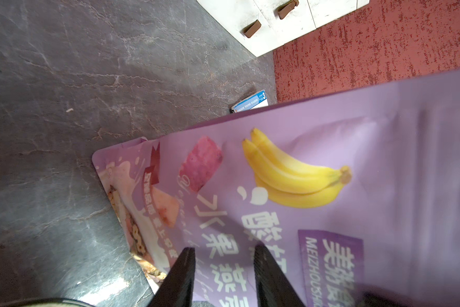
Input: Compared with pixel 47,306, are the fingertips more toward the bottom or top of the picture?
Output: top
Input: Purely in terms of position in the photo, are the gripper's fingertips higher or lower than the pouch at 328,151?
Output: lower
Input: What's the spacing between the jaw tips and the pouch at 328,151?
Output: 7.1cm
